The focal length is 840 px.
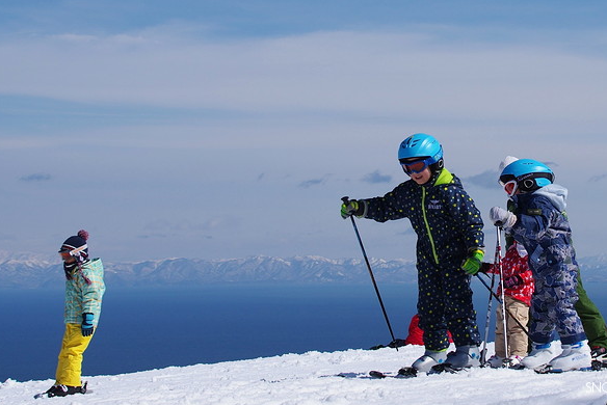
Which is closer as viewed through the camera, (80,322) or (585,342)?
(585,342)

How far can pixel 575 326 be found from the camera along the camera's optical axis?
707cm

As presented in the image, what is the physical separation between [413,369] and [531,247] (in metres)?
1.45

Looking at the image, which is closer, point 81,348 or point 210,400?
point 210,400

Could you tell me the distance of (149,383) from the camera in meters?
8.86

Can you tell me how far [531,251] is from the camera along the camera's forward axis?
7141 millimetres

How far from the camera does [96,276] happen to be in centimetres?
833

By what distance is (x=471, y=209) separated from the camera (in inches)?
279

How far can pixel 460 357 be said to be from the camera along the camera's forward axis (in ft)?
23.7

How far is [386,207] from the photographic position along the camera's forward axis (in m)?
7.72

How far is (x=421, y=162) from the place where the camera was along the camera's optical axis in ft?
23.6

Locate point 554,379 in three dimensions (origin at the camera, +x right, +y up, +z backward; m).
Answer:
(1.89, -1.33, -6.33)

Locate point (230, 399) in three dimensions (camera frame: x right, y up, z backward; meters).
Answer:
(-0.54, -1.45, -6.19)

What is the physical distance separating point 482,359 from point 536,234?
129cm

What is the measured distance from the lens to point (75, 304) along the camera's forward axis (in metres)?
8.31

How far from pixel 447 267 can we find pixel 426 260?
0.22 metres

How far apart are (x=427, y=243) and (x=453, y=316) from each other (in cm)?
66

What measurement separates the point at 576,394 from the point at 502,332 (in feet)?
11.3

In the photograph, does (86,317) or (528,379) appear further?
(86,317)

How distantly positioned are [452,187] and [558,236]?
0.97 meters

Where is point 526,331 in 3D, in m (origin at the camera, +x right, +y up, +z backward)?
(2.12, -1.23, -8.00)
